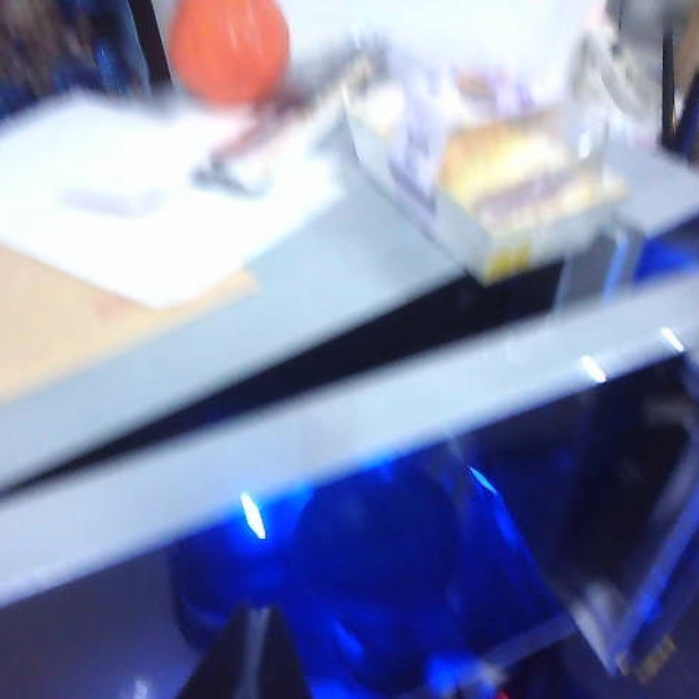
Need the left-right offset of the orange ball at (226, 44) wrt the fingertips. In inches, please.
left 2.0 inches
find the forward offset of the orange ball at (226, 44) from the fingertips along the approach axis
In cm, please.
roughly 36.8 centimetres
